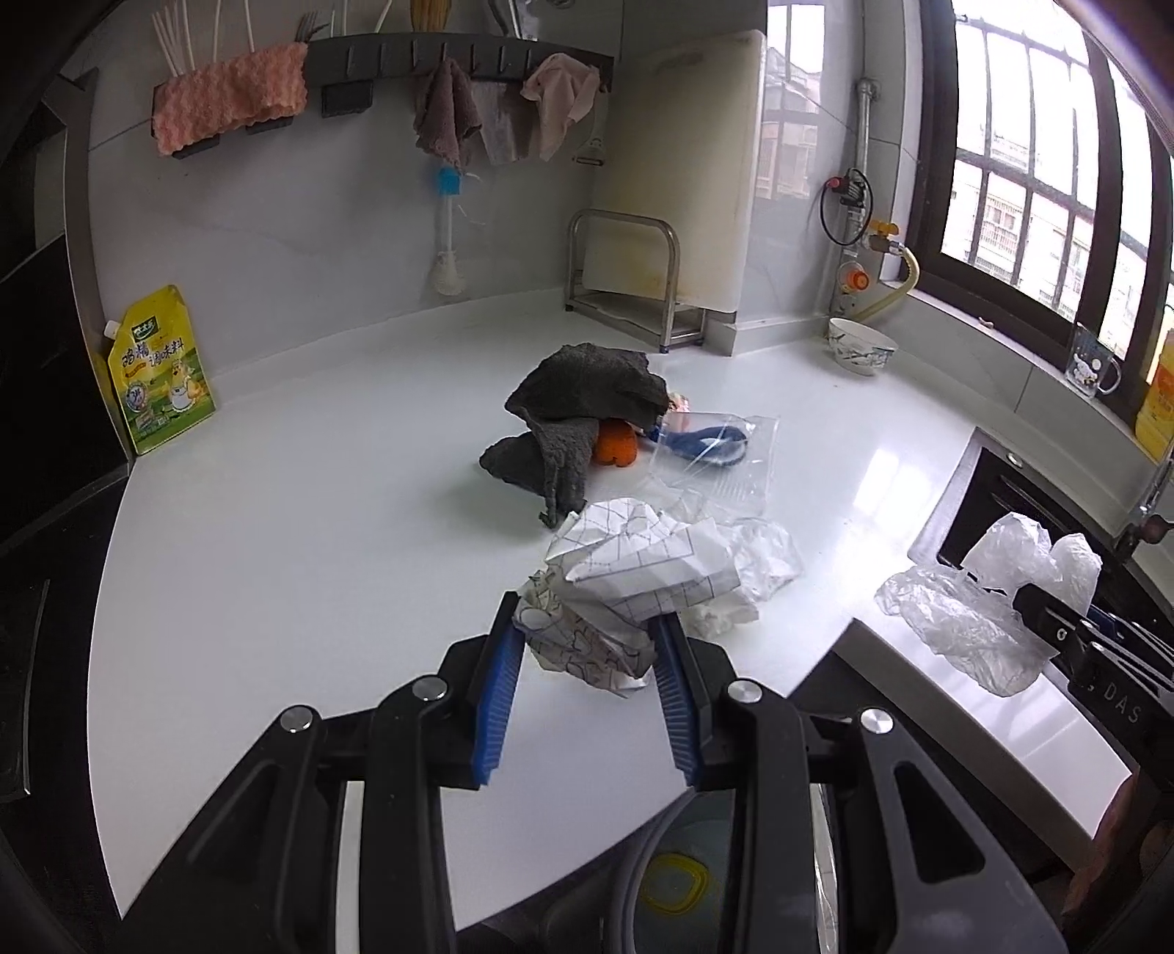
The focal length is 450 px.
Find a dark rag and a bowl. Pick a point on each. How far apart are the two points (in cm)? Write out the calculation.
Dark rag: pixel (585, 385), depth ~ 29.3 cm
Bowl: pixel (862, 349), depth ~ 53.9 cm
Offset across the image ~ 42.1 cm
Depth offset = 53.9 - 29.3 = 24.6 cm
Straight-line distance = sqrt(offset across the image**2 + depth offset**2) = sqrt(42.1**2 + 24.6**2) = 48.8 cm
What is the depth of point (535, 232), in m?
0.574
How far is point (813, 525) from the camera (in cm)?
31.0
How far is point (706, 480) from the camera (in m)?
0.347
